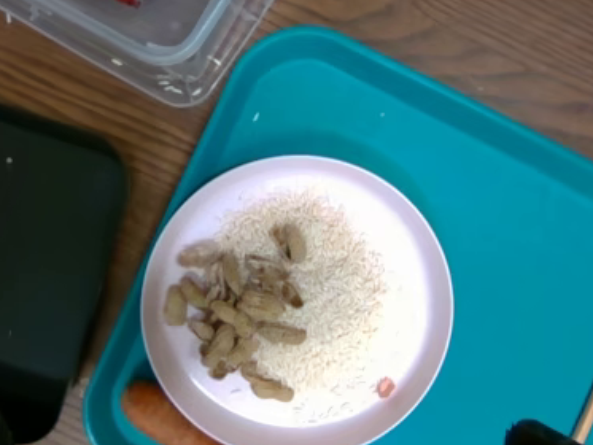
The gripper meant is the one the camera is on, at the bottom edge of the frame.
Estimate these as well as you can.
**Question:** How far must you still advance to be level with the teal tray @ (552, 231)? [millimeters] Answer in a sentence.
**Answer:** Counting only the direction the gripper points, the teal tray @ (552, 231) is ahead of the jaw tips by 226 mm.

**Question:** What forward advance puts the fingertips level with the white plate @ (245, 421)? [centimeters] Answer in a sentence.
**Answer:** The gripper's remaining advance to be level with the white plate @ (245, 421) is 18.0 cm.

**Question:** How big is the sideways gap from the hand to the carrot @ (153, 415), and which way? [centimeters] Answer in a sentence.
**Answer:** Lining my fingers up with the carrot @ (153, 415) takes a sideways move of 6.3 cm left.

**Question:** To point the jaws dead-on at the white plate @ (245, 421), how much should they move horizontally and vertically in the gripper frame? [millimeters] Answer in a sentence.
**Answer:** It's 8 mm left and 168 mm down in the gripper's frame.

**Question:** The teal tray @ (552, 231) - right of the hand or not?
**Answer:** Yes.

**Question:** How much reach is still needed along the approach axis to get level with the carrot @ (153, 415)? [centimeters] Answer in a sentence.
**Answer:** Ignoring sideways offset, the carrot @ (153, 415) is ahead of the fingertips along the gripper's pointing direction by 16.7 cm.

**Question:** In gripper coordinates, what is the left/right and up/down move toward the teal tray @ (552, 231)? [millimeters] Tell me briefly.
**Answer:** You'd move 184 mm right and 55 mm down.

